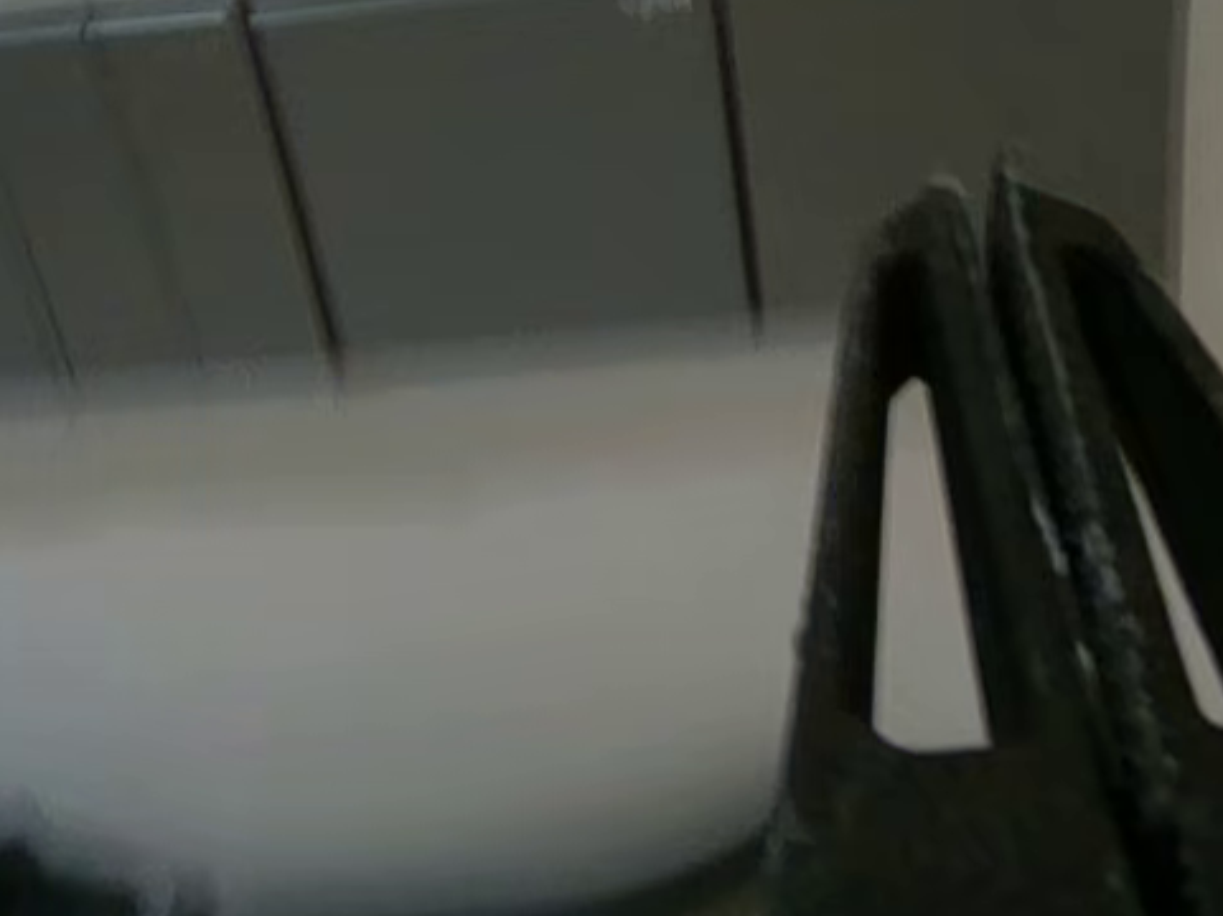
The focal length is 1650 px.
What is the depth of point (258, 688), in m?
0.411
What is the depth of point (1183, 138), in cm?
31.9
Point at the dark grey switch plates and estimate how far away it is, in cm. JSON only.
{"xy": [499, 161], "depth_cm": 31.3}
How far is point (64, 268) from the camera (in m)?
0.323
